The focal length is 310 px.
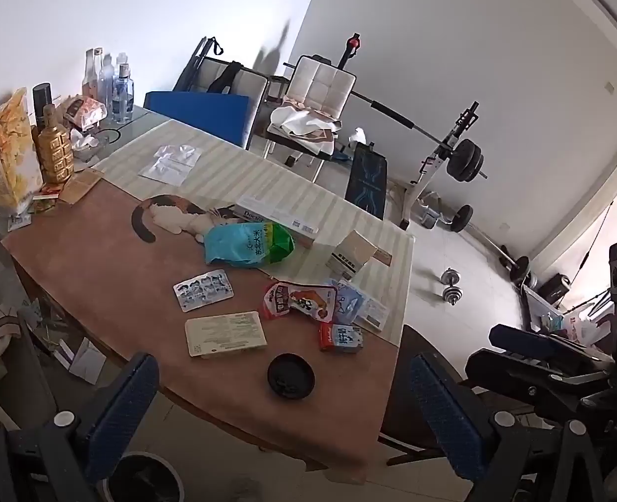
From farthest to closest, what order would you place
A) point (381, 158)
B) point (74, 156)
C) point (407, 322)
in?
point (381, 158)
point (407, 322)
point (74, 156)

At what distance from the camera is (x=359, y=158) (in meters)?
2.268

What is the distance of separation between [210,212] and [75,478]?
699 mm

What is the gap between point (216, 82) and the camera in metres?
1.193

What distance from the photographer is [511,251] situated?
2638 millimetres

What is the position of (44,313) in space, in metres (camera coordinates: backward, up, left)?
(-0.867, -0.242, 1.065)

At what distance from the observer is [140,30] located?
741 mm

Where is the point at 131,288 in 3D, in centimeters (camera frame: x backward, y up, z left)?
(-50.5, -7.0, 33.7)

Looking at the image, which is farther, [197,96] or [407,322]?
[407,322]

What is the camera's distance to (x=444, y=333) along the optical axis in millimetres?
1723

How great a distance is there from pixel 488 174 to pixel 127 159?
267.1cm

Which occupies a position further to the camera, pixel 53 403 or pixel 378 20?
pixel 378 20

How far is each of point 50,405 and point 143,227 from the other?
54.7 cm

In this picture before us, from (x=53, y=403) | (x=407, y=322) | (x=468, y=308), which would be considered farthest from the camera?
(x=468, y=308)

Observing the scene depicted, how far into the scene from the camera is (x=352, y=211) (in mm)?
900

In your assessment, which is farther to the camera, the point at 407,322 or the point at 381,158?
the point at 381,158

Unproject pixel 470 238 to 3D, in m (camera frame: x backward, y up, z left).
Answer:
(-2.613, 0.134, -1.554)

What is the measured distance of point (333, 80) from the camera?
1.790 metres

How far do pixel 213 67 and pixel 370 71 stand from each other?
1435mm

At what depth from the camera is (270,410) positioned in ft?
1.526

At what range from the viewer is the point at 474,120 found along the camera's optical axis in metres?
1.844

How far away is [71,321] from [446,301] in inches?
80.44

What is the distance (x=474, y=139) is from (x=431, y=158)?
49.4 cm
